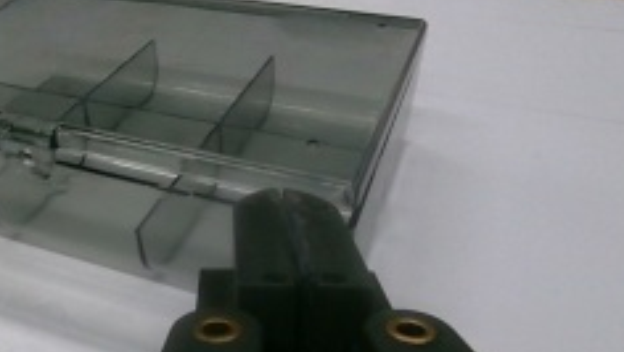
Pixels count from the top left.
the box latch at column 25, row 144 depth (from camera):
15.0 cm.
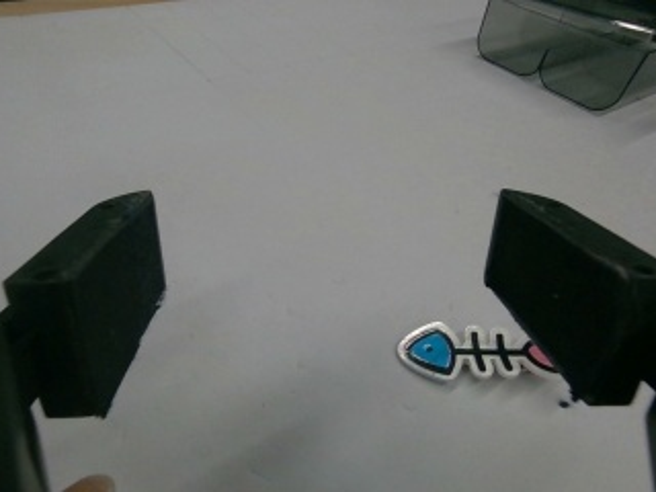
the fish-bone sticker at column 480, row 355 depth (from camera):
15.9 cm.
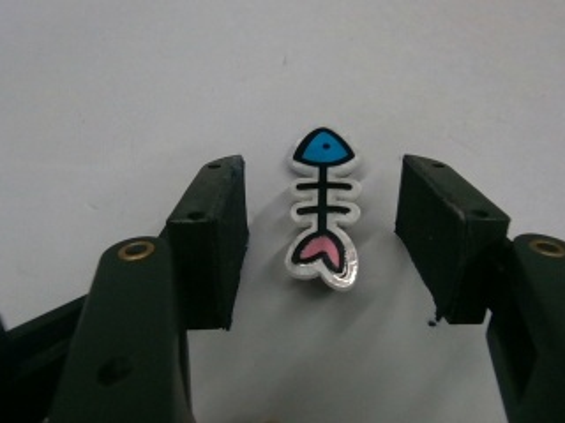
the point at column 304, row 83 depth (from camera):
13.4 cm.
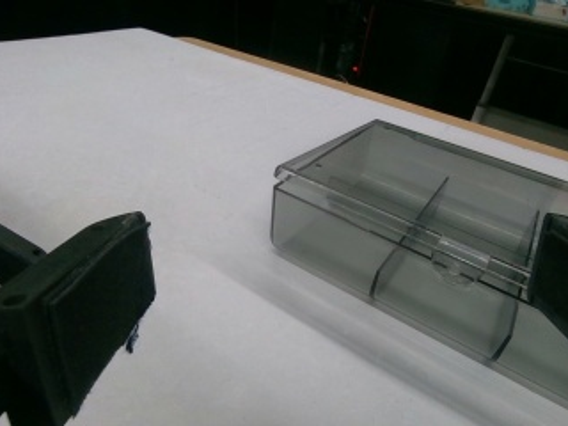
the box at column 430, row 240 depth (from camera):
15.2 cm.
